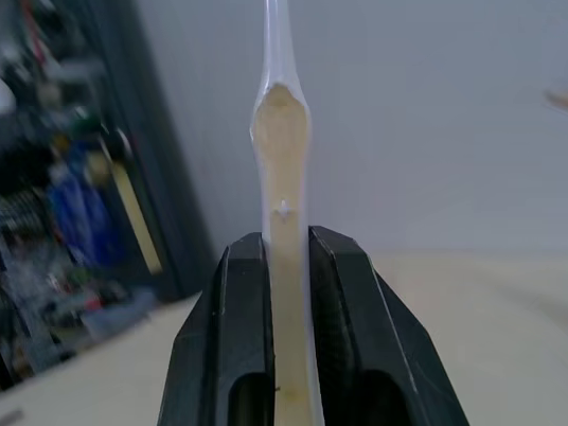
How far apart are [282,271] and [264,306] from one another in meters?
0.016

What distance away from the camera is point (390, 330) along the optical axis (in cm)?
6.3

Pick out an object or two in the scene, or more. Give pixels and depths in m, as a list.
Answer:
- toothbrush (281, 129): 0.099 m

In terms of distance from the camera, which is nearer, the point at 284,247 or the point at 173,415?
the point at 173,415

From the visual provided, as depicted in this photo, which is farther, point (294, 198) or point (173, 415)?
point (294, 198)

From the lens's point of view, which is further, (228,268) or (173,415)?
(228,268)

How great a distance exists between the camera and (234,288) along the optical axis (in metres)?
0.070

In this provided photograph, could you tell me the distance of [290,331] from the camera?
0.080 m

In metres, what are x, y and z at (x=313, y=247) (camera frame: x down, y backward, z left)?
(0.007, -0.089, -0.006)

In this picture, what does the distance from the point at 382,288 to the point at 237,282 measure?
0.025 metres

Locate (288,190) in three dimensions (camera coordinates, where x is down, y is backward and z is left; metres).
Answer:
(-0.005, -0.092, -0.001)

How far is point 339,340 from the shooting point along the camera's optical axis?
0.212 feet

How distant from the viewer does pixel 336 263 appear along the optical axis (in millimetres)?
77

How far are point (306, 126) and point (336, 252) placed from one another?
3.5cm

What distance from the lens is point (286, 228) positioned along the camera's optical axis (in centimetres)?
8.7

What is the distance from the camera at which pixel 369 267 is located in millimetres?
76

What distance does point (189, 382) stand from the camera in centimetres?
5.9
